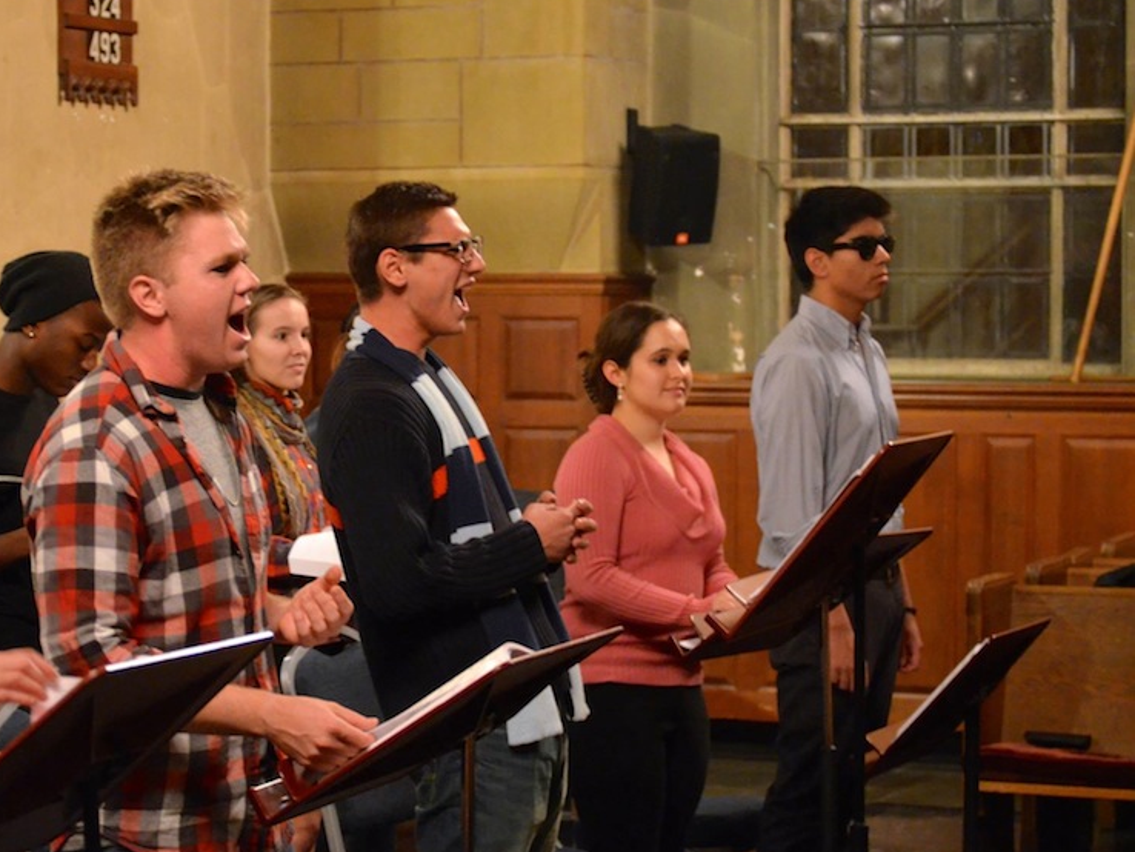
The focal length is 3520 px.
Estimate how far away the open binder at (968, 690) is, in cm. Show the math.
Endpoints: (876, 778), (1032, 622)
Real span: about 40.2 cm
Span in the image = sqrt((1032 - 876)^2 + (778 - 622)^2) = 221 px
Distance = focal length * real span / span in the image = 3520 * 40.2 / 221 = 640.3 cm
